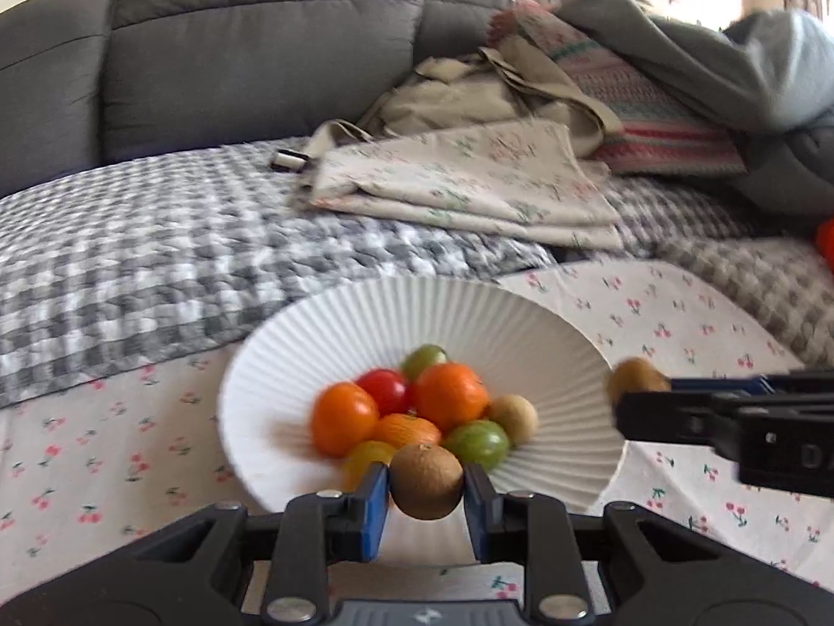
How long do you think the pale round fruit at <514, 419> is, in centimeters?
2.9
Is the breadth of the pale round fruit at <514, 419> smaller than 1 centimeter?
no
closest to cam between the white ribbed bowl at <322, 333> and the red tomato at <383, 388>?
red tomato
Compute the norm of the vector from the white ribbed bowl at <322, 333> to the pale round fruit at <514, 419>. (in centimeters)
13.2
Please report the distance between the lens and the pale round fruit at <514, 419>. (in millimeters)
234
